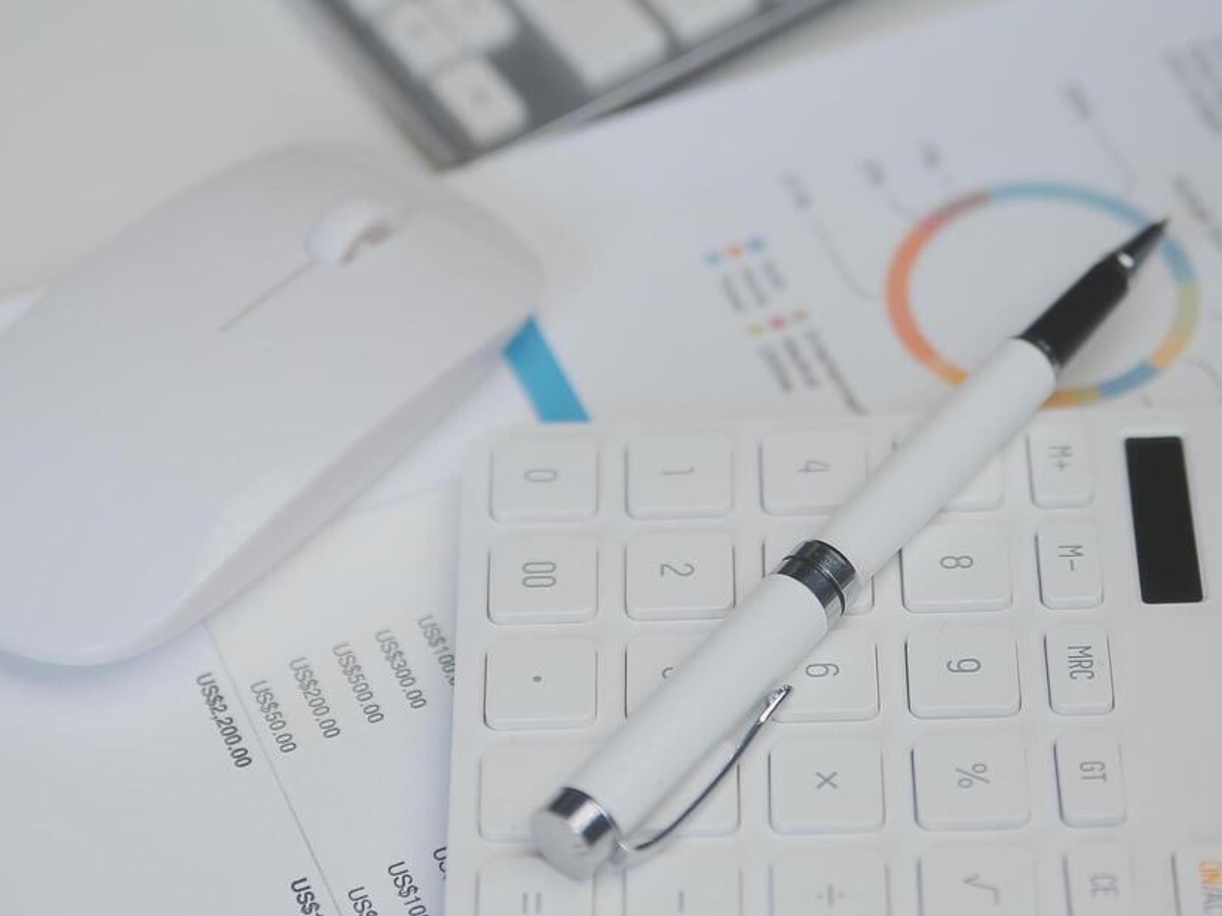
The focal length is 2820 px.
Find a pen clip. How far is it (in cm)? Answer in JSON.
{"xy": [714, 783], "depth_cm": 43.0}
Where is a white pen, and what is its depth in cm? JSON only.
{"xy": [818, 591], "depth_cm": 44.0}
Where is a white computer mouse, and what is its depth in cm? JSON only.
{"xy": [199, 403], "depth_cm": 45.6}
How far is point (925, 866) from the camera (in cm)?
42.4
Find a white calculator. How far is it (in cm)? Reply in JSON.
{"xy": [1040, 723], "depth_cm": 43.8}
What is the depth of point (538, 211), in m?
0.518
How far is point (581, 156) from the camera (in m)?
0.523
